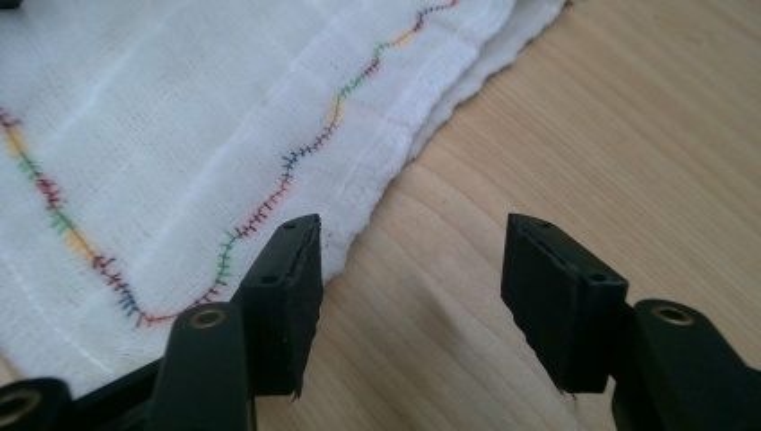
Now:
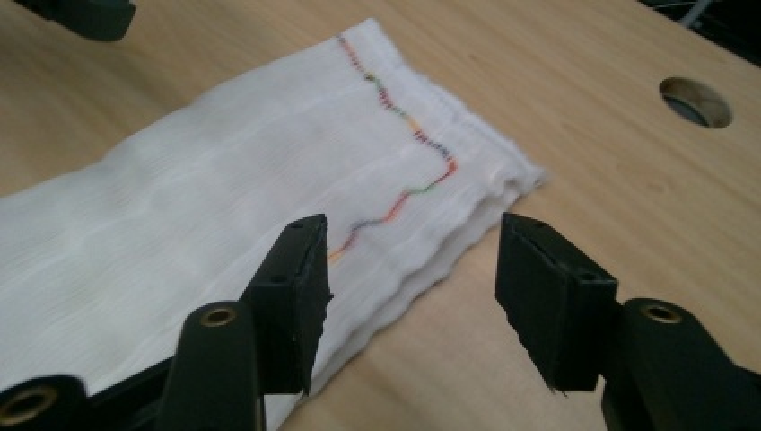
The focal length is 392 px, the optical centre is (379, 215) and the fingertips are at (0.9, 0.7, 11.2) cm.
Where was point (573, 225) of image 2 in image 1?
[608, 67]
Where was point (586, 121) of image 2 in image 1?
out of view
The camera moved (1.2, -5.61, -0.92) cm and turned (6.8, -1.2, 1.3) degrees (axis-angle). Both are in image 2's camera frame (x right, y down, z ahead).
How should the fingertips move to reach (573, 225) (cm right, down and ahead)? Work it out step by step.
Match in image 1: (608, 67)
Lens distortion: small
With the camera's turn undone = (608, 67) rotated by (-6.8, 1.2, -1.3) degrees = (607, 112)
Shift in y = 112 − 225 = -113 px
Pixels from centre = 112 − 215 = -103 px
Depth = (focal length × move down − pixels from centre × move ahead) / shift = (392 × (-5.61) − (-103) × (-0.92)) / (-113) = (-2199.12 − 94.76) / (-113) = -2293.88 / (-113) = 20.3 cm
Right of the camera = (x − centre x) × depth / focal length = (573 − 379) × 20.3 / 392 = 10.0 cm
Down from the camera = (y − centre y) × depth / focal length = (225 − 215) × 20.3 / 392 = 0.5 cm
From the fingertips = (right, down, depth) − fingertips = (10.0, 0.5, 20.3) − (0.9, 0.7, 11.2) = (9.1, -0.2, 9.1) cm
Between the fingers? no
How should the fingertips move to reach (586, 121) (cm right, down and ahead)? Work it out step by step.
Match in image 1: out of view, so can't triangulate
Depth by eye ≈ 24.4 cm
Right of the camera = (x − centre x) × depth / focal length = (586 − 379) × 24.4 / 392 = 12.9 cm
Down from the camera = (y − centre y) × depth / focal length = (121 − 215) × 24.4 / 392 = -5.9 cm
From the fingertips = (right, down, depth) − fingertips = (12.9, -5.9, 24.4) − (0.9, 0.7, 11.2) = (12.0, -6.6, 13.2) cm
Between the fingers? no
